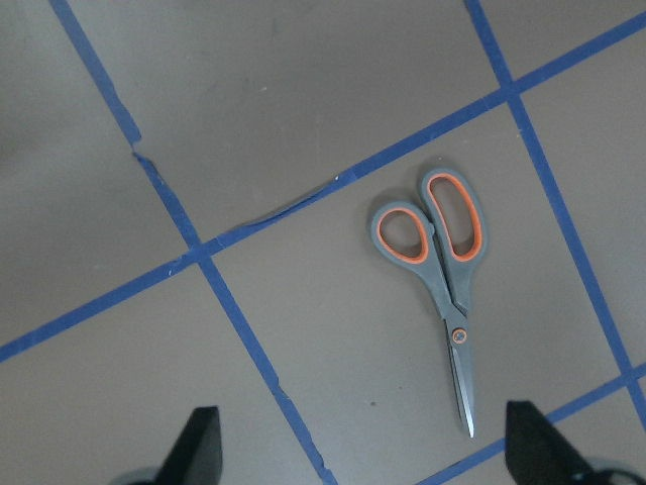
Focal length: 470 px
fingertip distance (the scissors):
190 mm
